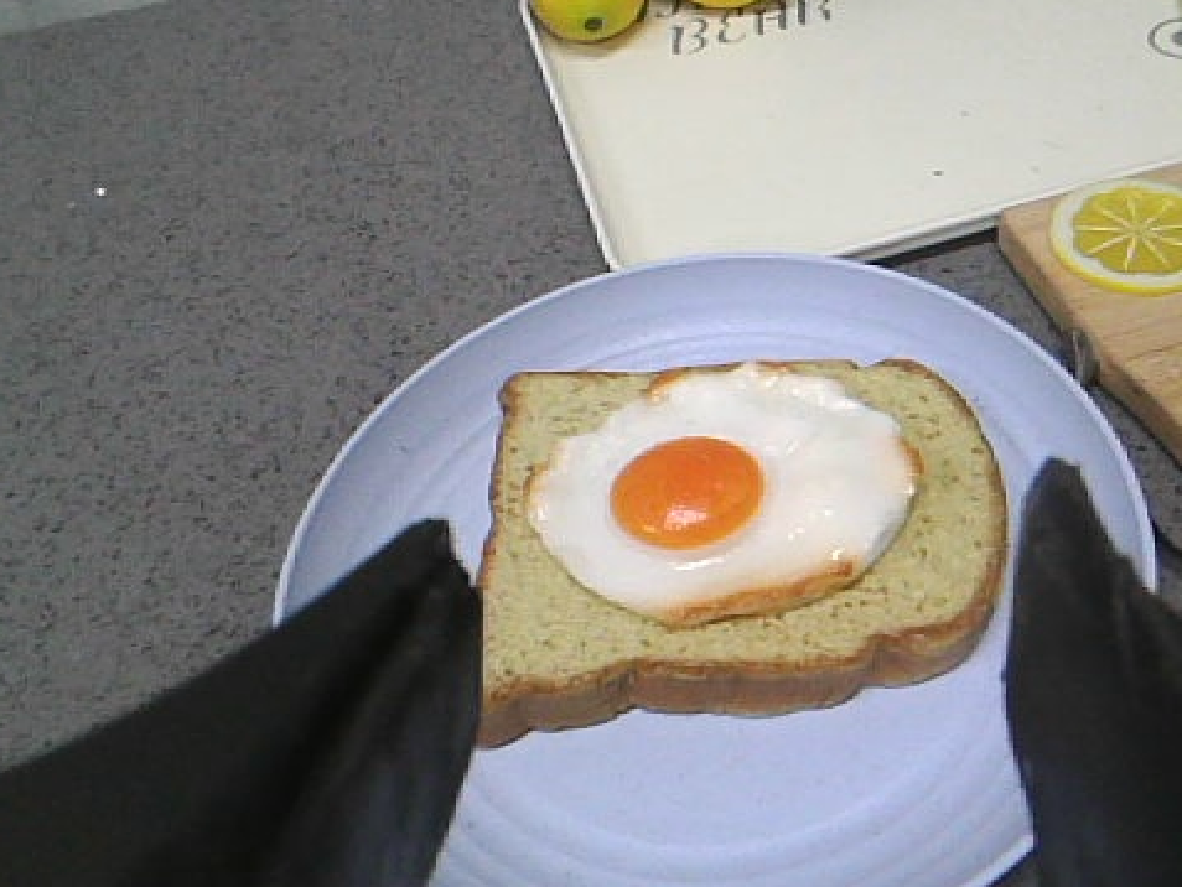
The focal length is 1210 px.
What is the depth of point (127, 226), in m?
0.502
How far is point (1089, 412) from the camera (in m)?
0.334
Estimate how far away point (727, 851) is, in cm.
28.5
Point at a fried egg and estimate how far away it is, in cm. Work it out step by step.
Position in the image: (742, 489)
Endpoints: (530, 525), (918, 458)
Size in pixels = √((918 - 530)² + (525 - 458)²) = 394 px
True size ≈ 10.5 cm
Distance = focal length × true size / size in pixels = 1210 × 10.5 / 394 = 32.2 cm
